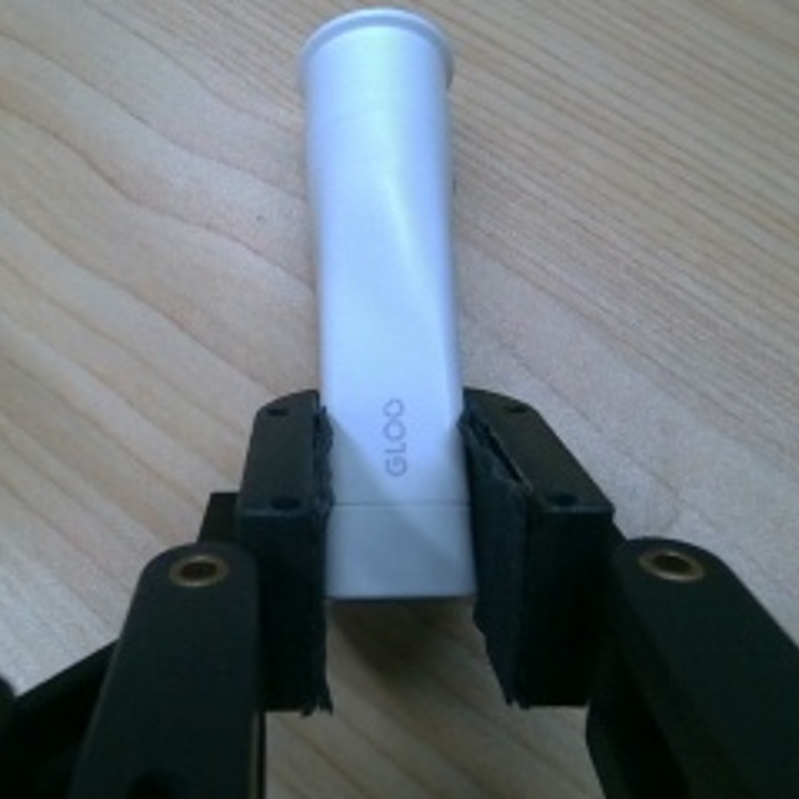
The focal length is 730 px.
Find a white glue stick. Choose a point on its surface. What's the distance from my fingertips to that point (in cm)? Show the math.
Where the fingertips would meet: at (385, 441), depth ≈ 11.2 cm
White glue stick: at (374, 58), depth ≈ 9.2 cm
Forward = object depth − fingertip depth = 9.2 − 11.2 = -2.0 cm
Right of the fingertips ≈ -0.3 cm
Down from the fingertips ≈ -5.0 cm
Total distance = √(forward² + right² + down²) = √((-2.0)² + (-0.3)² + (-5.0)²) = 5.4 cm
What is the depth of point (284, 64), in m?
0.143
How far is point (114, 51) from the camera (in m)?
0.144
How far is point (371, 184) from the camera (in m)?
0.090
